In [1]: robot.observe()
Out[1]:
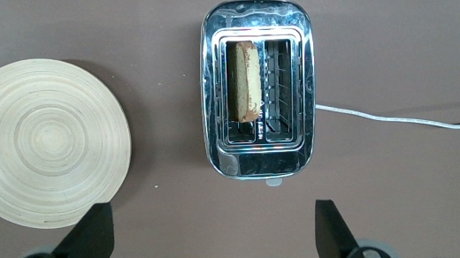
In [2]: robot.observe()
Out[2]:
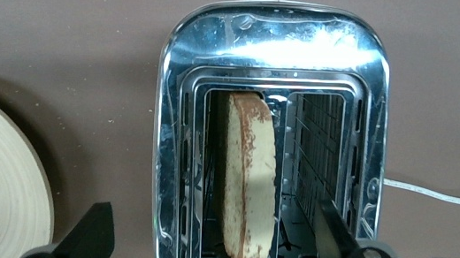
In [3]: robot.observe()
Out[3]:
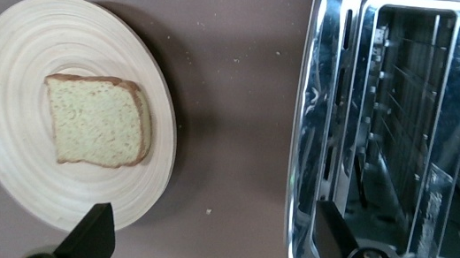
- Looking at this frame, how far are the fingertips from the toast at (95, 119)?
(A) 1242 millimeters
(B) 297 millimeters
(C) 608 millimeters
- B
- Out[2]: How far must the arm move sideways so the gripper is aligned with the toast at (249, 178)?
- Right by 17 millimeters
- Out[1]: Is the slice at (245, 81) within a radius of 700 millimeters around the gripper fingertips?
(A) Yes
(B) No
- A
